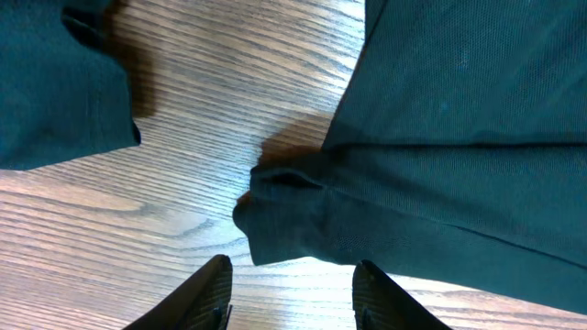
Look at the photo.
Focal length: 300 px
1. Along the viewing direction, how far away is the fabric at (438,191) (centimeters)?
15.0
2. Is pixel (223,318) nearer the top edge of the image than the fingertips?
nope
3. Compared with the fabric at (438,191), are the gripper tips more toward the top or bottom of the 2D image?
bottom
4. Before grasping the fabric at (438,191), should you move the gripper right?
yep
